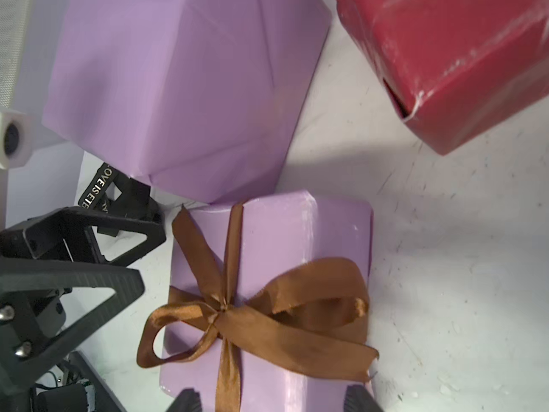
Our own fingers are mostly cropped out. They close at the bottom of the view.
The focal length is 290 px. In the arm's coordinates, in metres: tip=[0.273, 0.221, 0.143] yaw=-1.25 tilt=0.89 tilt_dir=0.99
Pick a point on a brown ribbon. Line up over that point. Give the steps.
Brown ribbon: pixel (301, 324)
Going straight down, the gripper lands at: (351, 365)
Offset right in the picture ≈ -0.018 m
Offset up in the picture ≈ 0.020 m
Picture right, in the arm's axes = (cos(yaw), sin(yaw)) = (cos(-1.25), sin(-1.25)) = (0.315, -0.949)
Picture up, in the arm's axes = (-sin(yaw), cos(yaw)) = (0.949, 0.315)
Move = offset right × picture right + offset up × picture up = -0.018 × (0.315, -0.949) + 0.020 × (0.949, 0.315) = (0.013, 0.023) m
New position = tip + move = (0.273, 0.221) + (0.013, 0.023) = (0.286, 0.244) m
Length of the move = √(0.013² + 0.023²) = 0.026 m
Lined up already (within 0.02 m)? 0.026 ≥ 0.02, so no
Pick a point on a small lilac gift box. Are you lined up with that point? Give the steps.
Small lilac gift box: pixel (182, 74)
Going straight down, the gripper lands at: (351, 365)
Offset right in the picture ≈ -0.064 m
Offset up in the picture ≈ 0.149 m
Picture right, in the arm's axes = (cos(yaw), sin(yaw)) = (cos(-1.25), sin(-1.25)) = (0.315, -0.949)
Picture up, in the arm's axes = (-sin(yaw), cos(yaw)) = (0.949, 0.315)
Move = offset right × picture right + offset up × picture up = -0.064 × (0.315, -0.949) + 0.149 × (0.949, 0.315) = (0.121, 0.108) m
New position = tip + move = (0.273, 0.221) + (0.121, 0.108) = (0.394, 0.329) m
Length of the move = √(0.121² + 0.108²) = 0.162 m
Lined up (within 0.02 m)? 0.162 ≥ 0.02, so no
